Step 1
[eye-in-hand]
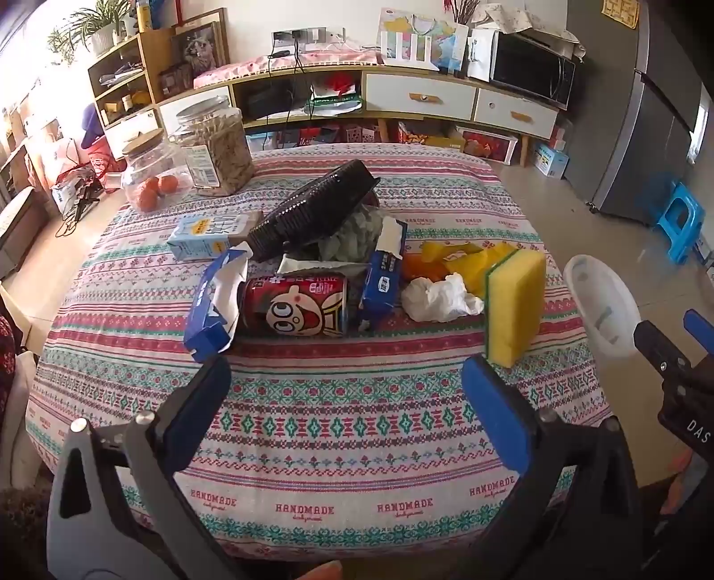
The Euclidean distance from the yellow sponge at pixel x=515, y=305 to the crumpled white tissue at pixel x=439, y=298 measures 0.06 meters.
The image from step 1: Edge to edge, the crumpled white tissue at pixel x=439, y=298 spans 0.04 meters.
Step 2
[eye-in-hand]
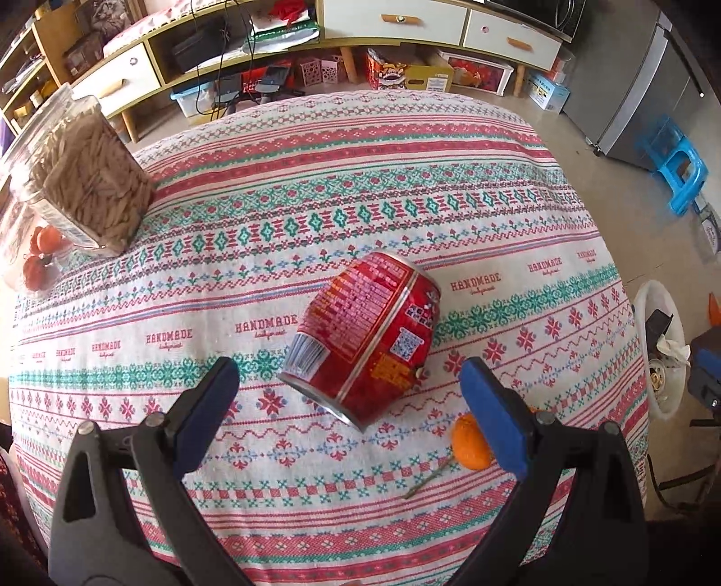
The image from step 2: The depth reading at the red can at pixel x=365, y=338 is 0.13 meters.
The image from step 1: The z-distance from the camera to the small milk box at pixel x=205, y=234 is 0.27 meters.
